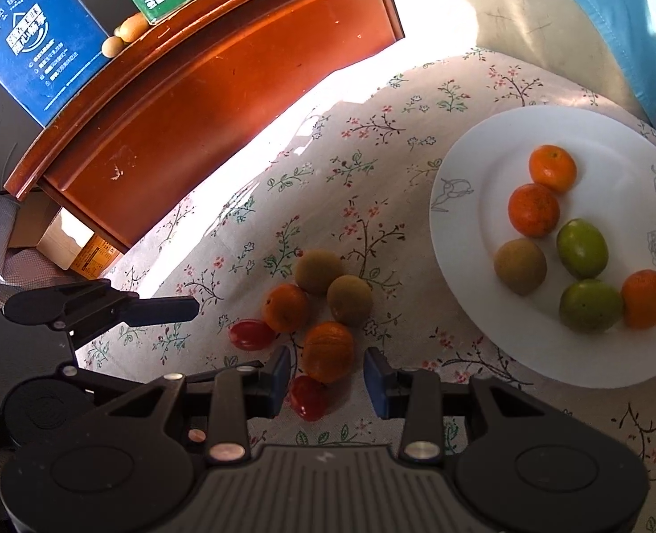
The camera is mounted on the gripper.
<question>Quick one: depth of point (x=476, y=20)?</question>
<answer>25.0cm</answer>
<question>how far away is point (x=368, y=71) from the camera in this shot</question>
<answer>32.4cm</answer>
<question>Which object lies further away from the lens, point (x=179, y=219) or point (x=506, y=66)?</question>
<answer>point (x=179, y=219)</answer>
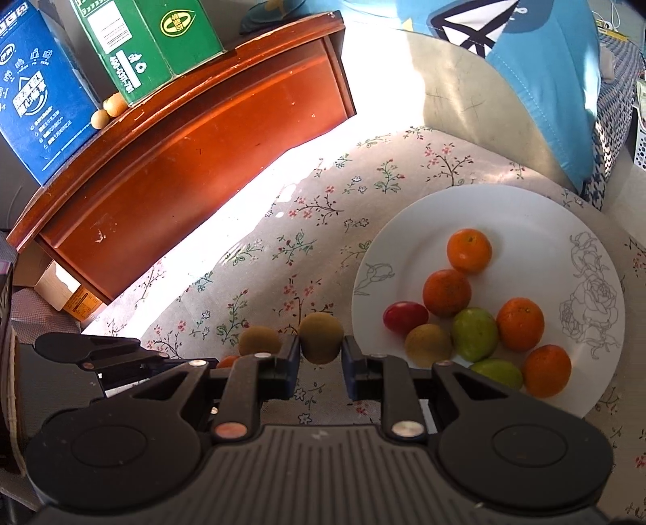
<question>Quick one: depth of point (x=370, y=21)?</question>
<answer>25.1cm</answer>
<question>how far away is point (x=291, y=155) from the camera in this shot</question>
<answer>36.9cm</answer>
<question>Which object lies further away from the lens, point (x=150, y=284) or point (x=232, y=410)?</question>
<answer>point (x=150, y=284)</answer>
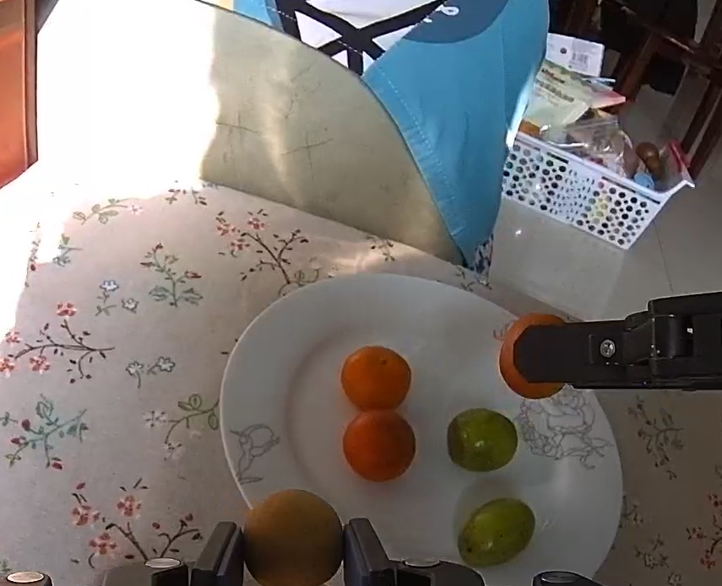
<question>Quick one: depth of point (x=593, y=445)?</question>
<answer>30.7cm</answer>
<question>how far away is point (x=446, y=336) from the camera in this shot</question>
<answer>34.8cm</answer>
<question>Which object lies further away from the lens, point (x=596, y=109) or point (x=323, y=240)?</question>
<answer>point (x=596, y=109)</answer>
